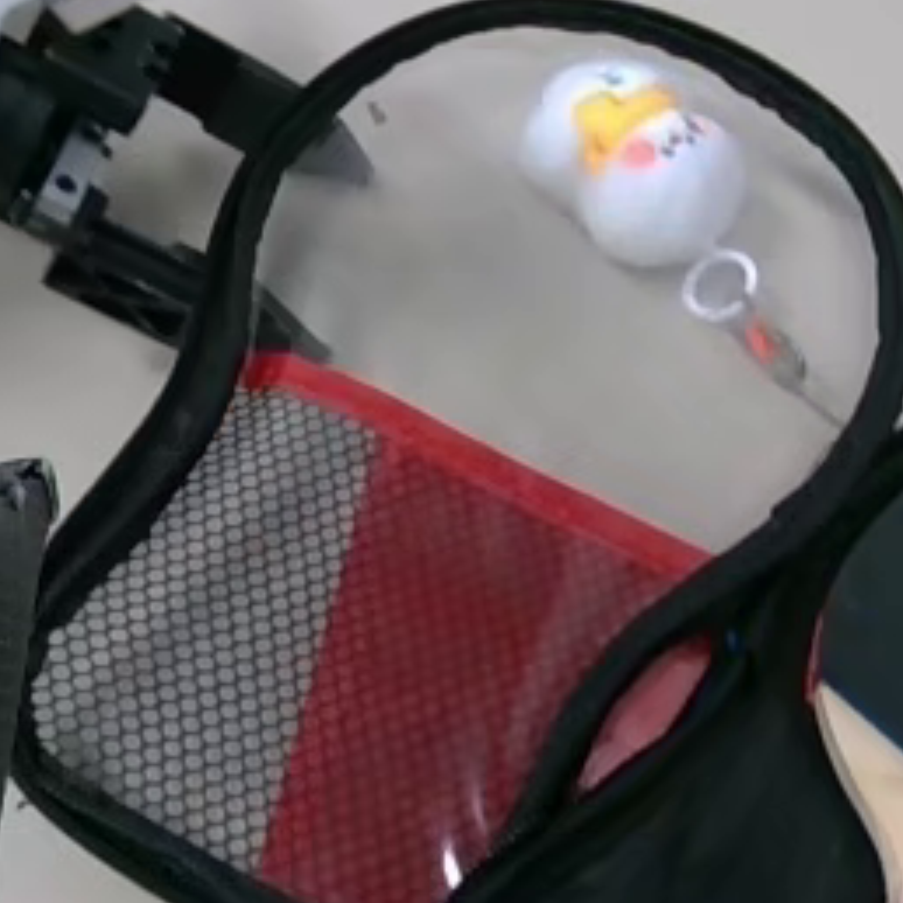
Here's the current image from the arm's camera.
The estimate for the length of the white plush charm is 7.0 centimetres.
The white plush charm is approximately 4.4 centimetres in width.
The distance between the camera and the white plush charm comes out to 39.6 centimetres.
